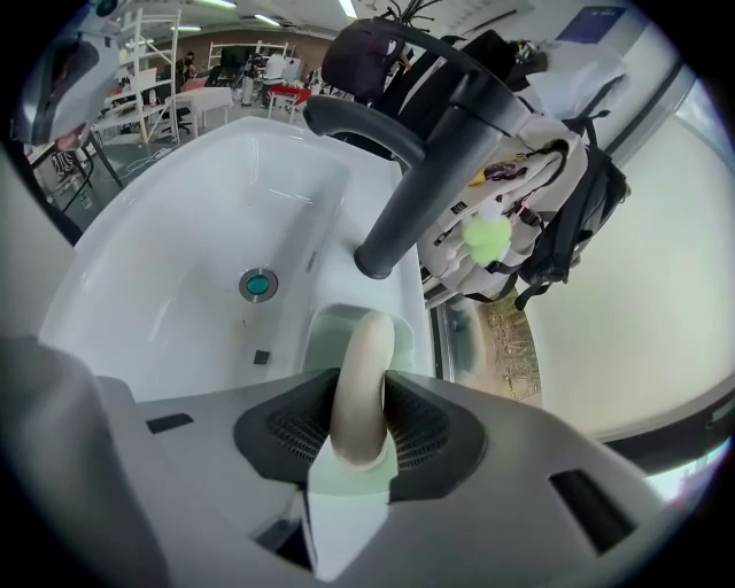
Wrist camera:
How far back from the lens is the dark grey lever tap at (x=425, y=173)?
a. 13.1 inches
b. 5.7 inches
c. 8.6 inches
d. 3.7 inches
d.
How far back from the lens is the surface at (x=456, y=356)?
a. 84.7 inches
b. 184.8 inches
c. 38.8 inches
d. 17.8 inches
c.
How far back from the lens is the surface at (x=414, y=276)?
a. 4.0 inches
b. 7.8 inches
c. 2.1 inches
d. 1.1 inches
b.
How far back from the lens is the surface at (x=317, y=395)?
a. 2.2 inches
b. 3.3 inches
b.
